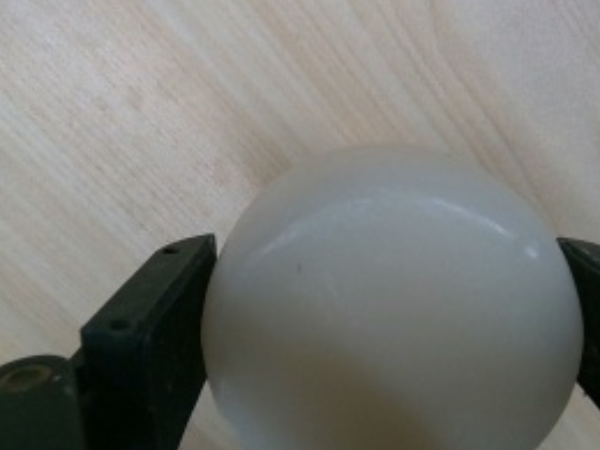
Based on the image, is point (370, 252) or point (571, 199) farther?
point (571, 199)

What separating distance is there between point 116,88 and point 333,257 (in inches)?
3.72

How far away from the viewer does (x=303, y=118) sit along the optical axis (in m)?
0.136

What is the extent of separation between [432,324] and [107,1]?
0.377 feet

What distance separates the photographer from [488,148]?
13.4cm

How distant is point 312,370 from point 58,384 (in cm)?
3.4

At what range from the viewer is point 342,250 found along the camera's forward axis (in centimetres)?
7.0

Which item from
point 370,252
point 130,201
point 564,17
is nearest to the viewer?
point 370,252

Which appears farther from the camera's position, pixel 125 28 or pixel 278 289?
pixel 125 28

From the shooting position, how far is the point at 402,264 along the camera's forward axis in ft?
0.229

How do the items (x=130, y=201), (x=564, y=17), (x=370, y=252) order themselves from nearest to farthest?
(x=370, y=252) → (x=564, y=17) → (x=130, y=201)

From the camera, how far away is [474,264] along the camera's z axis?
0.227ft

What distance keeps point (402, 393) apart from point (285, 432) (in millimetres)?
20

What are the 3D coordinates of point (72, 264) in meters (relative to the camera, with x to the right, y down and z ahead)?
(-0.066, 0.012, 0.153)

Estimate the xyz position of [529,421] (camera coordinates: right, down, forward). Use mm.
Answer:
(36, 31, 74)

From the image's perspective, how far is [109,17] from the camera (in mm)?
133

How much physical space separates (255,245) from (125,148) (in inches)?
3.25

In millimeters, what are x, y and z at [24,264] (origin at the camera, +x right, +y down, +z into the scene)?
(-81, 12, 154)

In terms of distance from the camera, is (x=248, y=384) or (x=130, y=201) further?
(x=130, y=201)

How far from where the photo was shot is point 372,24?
0.418 feet

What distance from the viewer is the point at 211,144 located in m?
0.140

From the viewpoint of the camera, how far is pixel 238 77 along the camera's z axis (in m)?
0.134

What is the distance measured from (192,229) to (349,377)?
0.084 m
